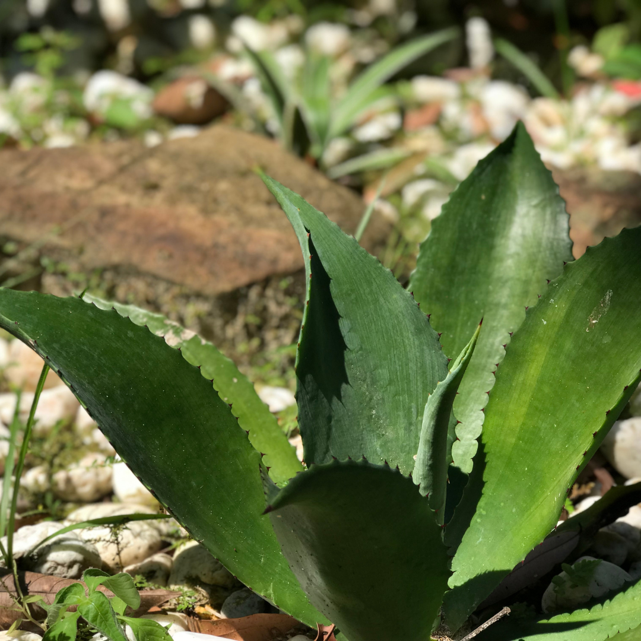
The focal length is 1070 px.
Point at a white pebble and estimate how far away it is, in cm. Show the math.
Location: (126, 536)
Edge pixels: (69, 514), (158, 549)
Span in pixels = √((158 - 69)² + (549 - 514)²) = 96 px
Physical span ≈ 6.1 cm
Depth = focal length × physical span / span in pixels = 1070 × 6.1 / 96 = 68.0 cm
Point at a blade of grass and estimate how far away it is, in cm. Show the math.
Location: (22, 466)
Edge pixels: (16, 584), (45, 362)
Span in pixels = √((45 - 16)² + (584 - 362)²) = 224 px
Physical span ≈ 12.3 cm
Depth = focal length × physical span / span in pixels = 1070 × 12.3 / 224 = 58.8 cm
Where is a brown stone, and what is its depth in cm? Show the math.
Location: (190, 101)
Edge pixels: (154, 100), (229, 103)
Span in pixels = √((229 - 154)² + (103 - 100)²) = 75 px
Physical span ≈ 10.0 cm
Depth = focal length × physical span / span in pixels = 1070 × 10.0 / 75 = 142.7 cm
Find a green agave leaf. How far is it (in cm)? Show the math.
Location: (491, 266)
Edge pixels: (455, 464), (521, 126)
Span in pixels = √((521 - 455)² + (464 - 126)²) = 344 px
Physical span ≈ 19.9 cm
Depth = focal length × physical span / span in pixels = 1070 × 19.9 / 344 = 61.9 cm
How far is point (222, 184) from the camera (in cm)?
103.2
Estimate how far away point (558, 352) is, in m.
0.555
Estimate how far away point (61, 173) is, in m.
1.035
